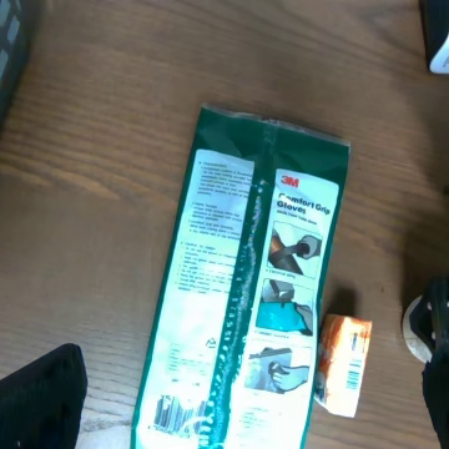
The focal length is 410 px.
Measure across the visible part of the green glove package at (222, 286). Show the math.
Real span ≈ 13.1 cm
Endpoints: (165, 276), (319, 304)
Span in pixels = √((319 - 165)² + (304 - 276)²) = 157 px
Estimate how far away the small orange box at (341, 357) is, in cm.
31.7
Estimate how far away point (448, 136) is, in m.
0.42
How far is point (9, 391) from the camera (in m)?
0.07
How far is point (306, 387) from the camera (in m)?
0.32
